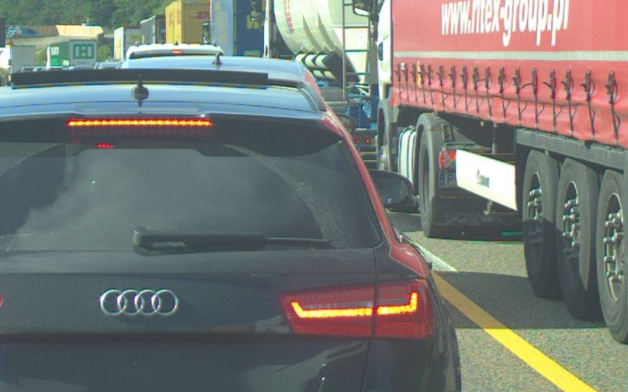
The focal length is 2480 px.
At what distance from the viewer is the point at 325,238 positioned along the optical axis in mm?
6751

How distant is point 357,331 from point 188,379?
45cm

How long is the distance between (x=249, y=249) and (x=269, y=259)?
59 centimetres

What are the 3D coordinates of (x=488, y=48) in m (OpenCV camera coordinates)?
(1.31, -1.10, 18.69)

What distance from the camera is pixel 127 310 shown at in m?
6.45

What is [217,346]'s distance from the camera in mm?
6449

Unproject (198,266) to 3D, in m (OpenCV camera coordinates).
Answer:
(-0.30, 0.18, 6.45)

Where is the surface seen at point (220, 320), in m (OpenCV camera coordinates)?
(-0.25, 0.32, 6.52)

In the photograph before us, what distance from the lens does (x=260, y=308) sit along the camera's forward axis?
21.1 feet

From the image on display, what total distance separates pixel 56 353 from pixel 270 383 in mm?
556

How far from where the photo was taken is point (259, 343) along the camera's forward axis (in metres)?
6.45

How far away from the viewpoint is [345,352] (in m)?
6.49

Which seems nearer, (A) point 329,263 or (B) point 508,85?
(A) point 329,263

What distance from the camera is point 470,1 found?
1993cm

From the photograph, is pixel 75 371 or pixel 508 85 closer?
pixel 75 371

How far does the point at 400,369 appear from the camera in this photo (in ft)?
21.3

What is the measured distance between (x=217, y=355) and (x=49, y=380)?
1.54ft

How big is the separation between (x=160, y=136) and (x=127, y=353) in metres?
0.79

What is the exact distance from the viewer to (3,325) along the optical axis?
6481 mm

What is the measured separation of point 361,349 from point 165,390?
1.71ft

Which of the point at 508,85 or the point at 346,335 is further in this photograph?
the point at 508,85
